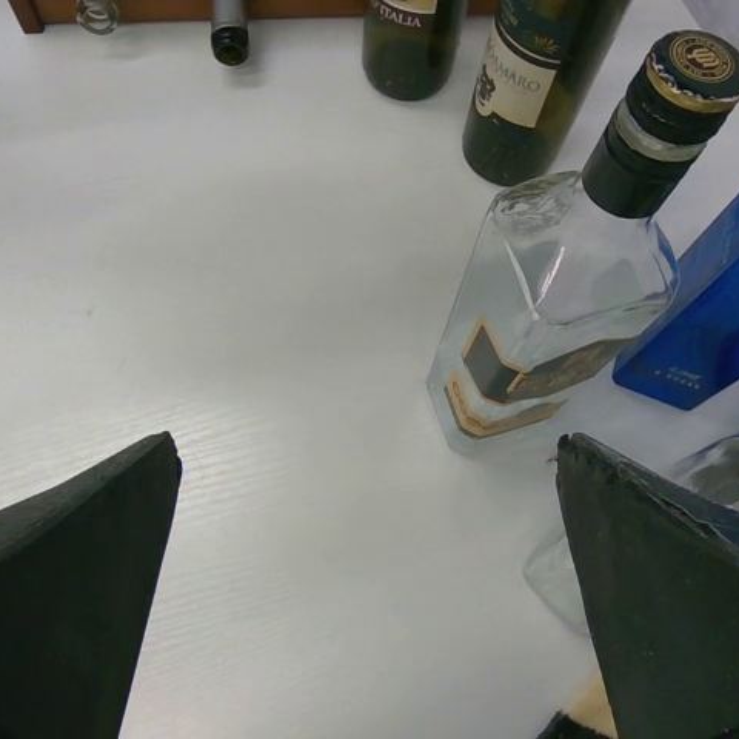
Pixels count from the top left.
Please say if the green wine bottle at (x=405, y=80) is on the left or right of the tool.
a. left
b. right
b.
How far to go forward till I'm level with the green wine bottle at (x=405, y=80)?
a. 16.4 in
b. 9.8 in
a.
